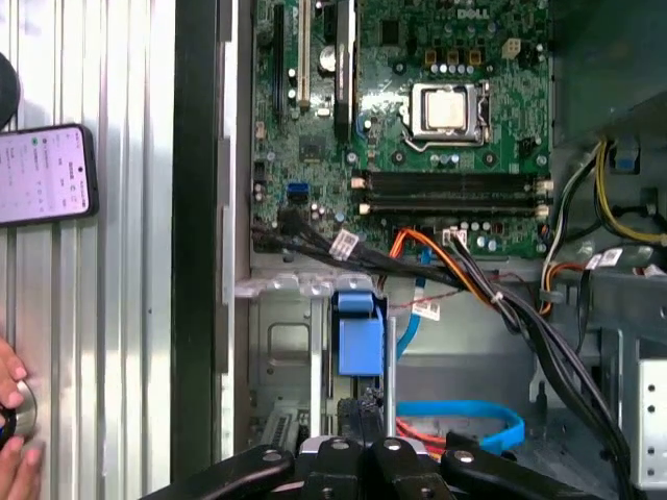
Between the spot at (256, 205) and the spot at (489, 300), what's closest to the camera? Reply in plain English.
Should be the spot at (489, 300).
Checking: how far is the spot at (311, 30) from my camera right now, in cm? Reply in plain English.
About 33.4cm.
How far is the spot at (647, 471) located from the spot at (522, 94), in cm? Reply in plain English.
I'd say 27.7cm.
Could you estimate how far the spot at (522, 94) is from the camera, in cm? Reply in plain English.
The camera is 33.9cm from the spot at (522, 94).
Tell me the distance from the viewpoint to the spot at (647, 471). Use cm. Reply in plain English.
About 19.3cm from the camera.
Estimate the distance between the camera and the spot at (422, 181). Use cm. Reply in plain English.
Maybe 33.1cm.
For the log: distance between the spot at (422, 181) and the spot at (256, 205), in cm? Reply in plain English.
That's roughly 13.5cm.
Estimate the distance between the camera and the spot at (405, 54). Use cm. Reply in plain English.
33.9cm from the camera.
